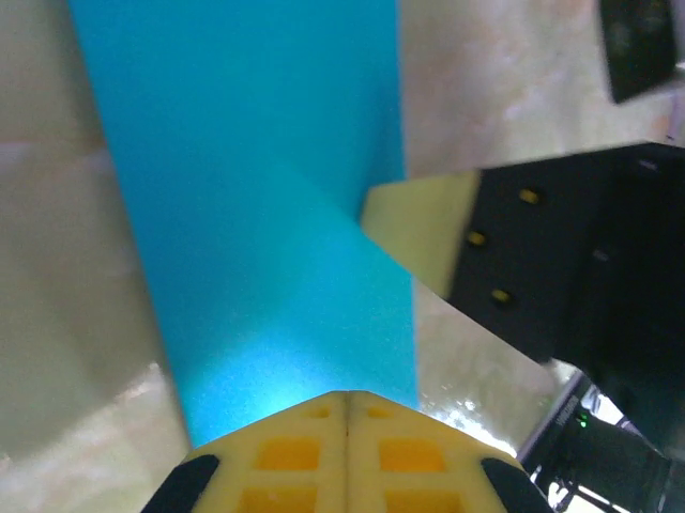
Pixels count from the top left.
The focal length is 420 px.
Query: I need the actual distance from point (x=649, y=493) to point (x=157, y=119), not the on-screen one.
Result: 41.6 cm
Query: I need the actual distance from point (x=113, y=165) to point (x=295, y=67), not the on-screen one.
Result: 5.3 cm
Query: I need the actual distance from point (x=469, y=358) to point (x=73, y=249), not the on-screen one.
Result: 19.2 cm
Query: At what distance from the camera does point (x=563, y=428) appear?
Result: 36.6 cm
